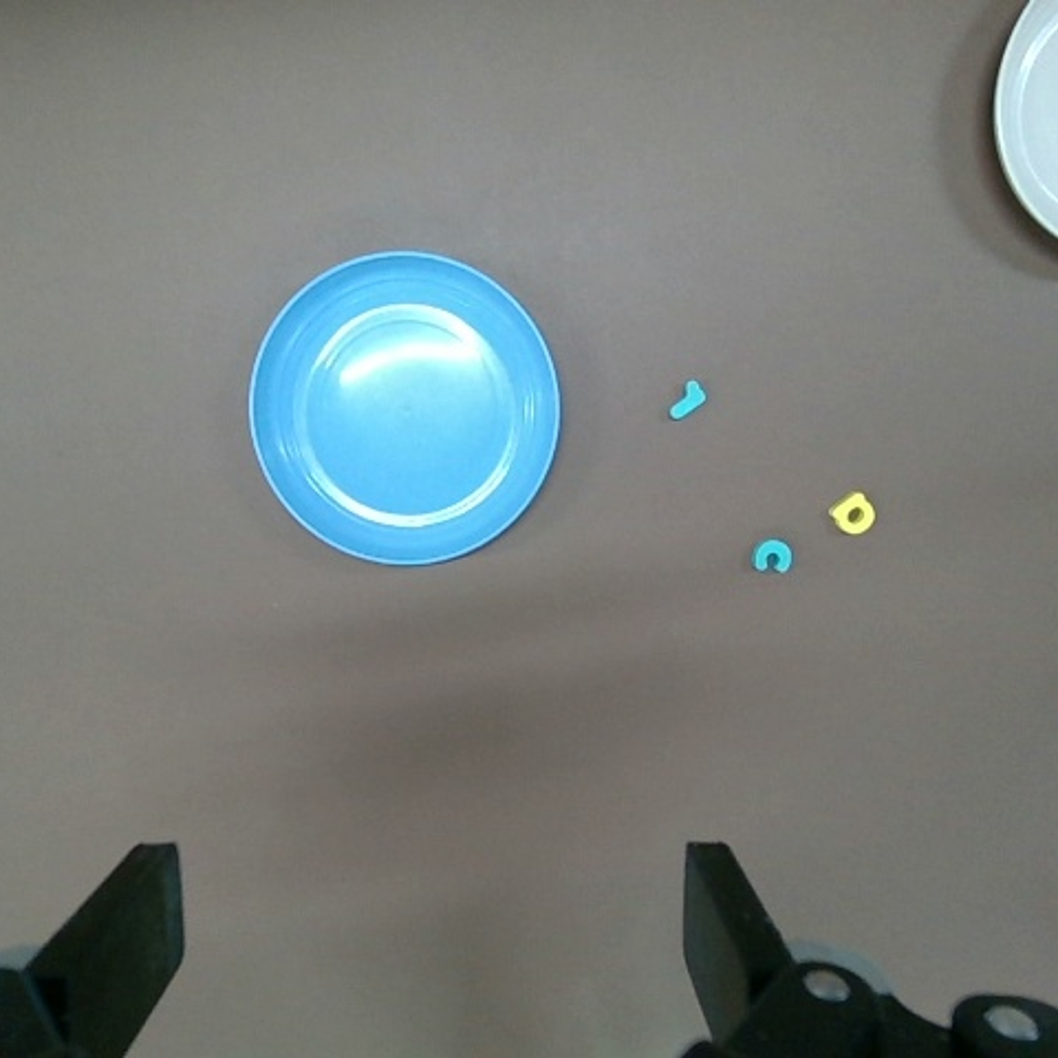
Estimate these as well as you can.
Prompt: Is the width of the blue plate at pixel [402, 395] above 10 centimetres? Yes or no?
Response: Yes

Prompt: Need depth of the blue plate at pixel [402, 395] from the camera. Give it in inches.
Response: About 22.0 inches

